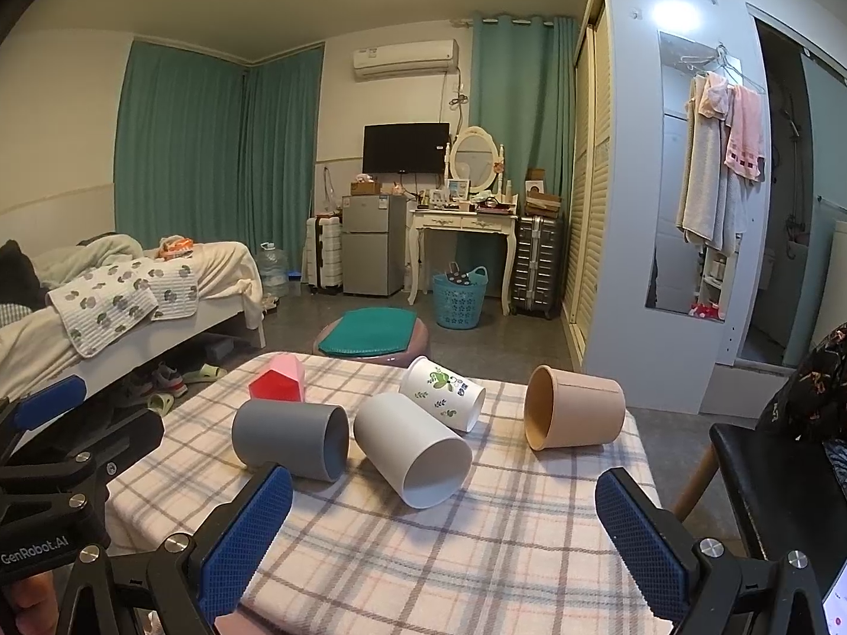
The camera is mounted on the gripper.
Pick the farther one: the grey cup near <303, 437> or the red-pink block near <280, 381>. The farther one is the red-pink block.
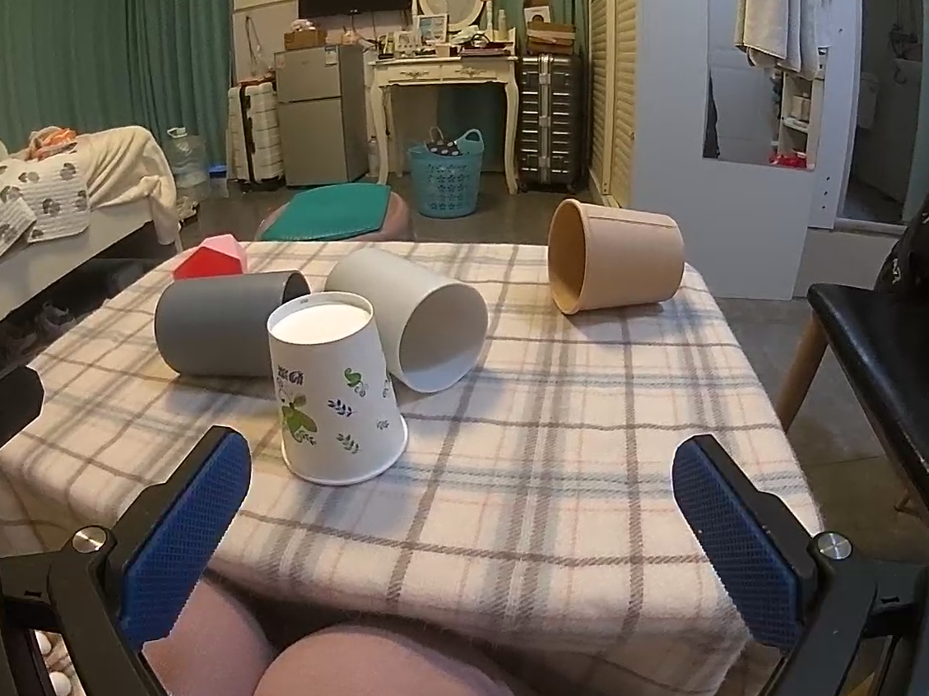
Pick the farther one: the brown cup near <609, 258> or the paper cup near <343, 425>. The farther one is the brown cup.
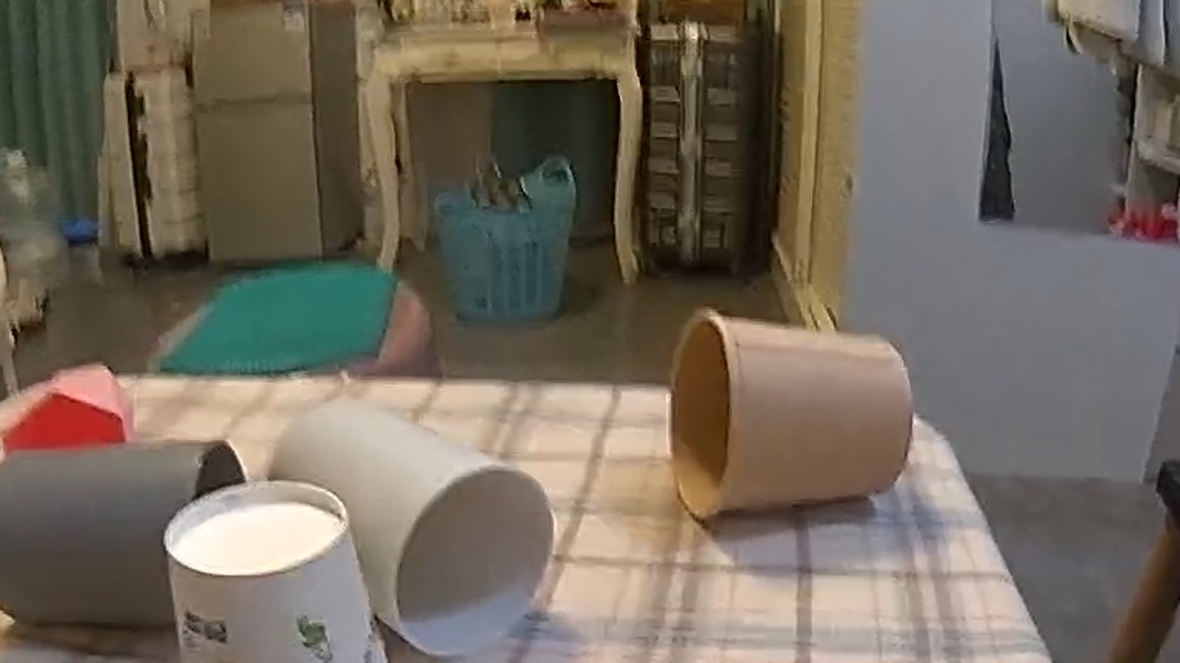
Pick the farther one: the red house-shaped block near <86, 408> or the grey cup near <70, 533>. The farther one is the red house-shaped block.
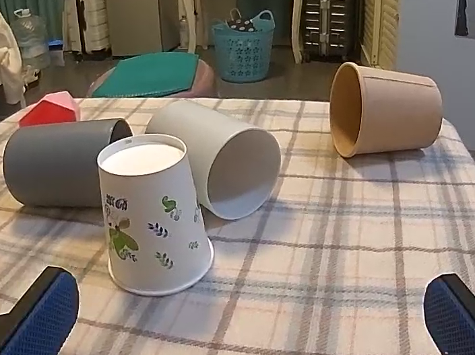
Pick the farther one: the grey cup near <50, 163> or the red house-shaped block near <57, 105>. The farther one is the red house-shaped block.
